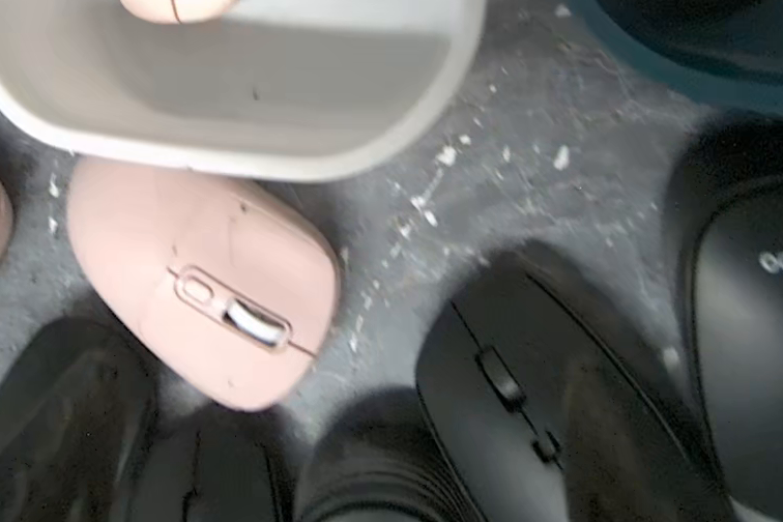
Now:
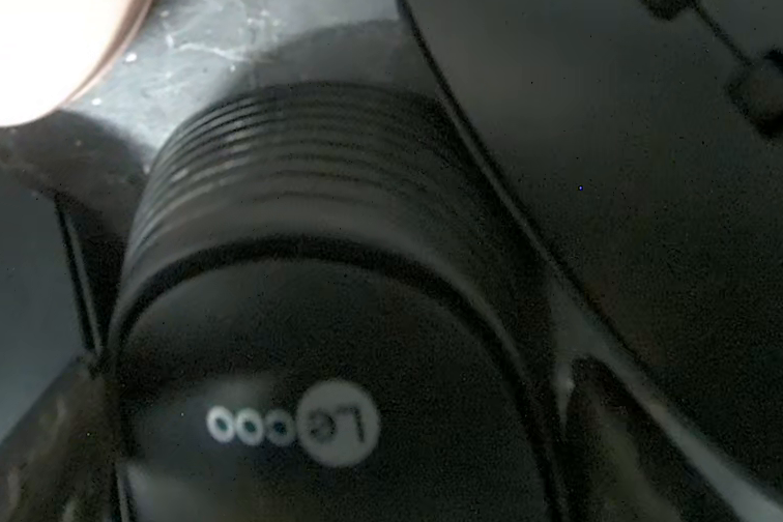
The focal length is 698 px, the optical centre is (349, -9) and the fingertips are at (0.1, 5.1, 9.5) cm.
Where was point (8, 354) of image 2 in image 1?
out of view
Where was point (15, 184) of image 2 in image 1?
[245, 439]
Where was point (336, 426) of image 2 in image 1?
out of view
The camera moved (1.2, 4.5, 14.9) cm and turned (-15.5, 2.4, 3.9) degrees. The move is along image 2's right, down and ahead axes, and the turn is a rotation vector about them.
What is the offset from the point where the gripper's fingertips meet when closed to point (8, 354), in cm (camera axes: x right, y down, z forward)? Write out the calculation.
Match in image 1: out of view, so can't triangulate
Estimated depth ≈ 10.0 cm
Right of the camera ≈ -4.9 cm
Down from the camera ≈ 4.9 cm
Offset = (right, down, depth) − fingertips = (-4.9, 4.9, 10.0) − (0.1, 5.1, 9.5) = (-5.0, -0.2, 0.5) cm
Would closing now pinch that exact spot? maybe
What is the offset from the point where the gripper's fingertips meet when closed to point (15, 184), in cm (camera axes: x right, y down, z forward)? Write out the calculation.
Match in image 1: (245, 439)
Lens distortion: small
Without the rotation = (245, 439) rotated by (15.5, -2.4, -3.9) degrees = (250, 215)
Disparity in x = 250 − 15 = 235 px
Pixels from centre = 250 − 349 = -99 px
Depth = (focal length × move right − pixels from centre × move ahead) ÷ disparity = (698 × 1.2 − (-99) × 14.9) ÷ 235 = (837.6 − (-1475.1)) ÷ 235 = 2312.7 ÷ 235 = 9.8 cm
Right of the camera ≈ -4.7 cm
Down from the camera ≈ 2.5 cm
Offset = (right, down, depth) − fingertips = (-4.7, 2.5, 9.8) − (0.1, 5.1, 9.5) = (-4.8, -2.6, 0.3) cm
Would closing now pinch that exact spot? no
